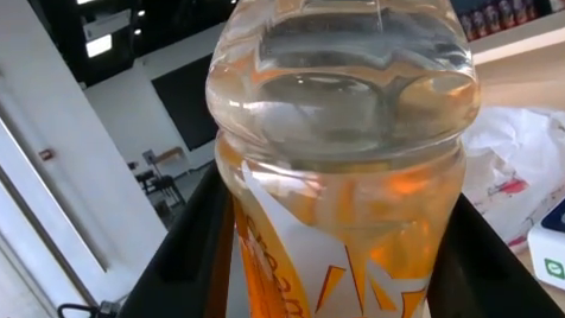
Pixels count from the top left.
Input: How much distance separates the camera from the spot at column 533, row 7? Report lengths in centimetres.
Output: It's roughly 173.8 cm from the lens.
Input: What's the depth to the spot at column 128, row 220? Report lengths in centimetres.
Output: Looks like 293.5 cm.
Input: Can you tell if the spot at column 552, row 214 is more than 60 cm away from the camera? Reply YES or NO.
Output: NO.
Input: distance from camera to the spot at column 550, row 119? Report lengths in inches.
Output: It's 21.1 in away.
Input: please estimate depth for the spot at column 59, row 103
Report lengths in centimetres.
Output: About 273.1 cm.
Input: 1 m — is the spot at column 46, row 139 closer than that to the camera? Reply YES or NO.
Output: NO.
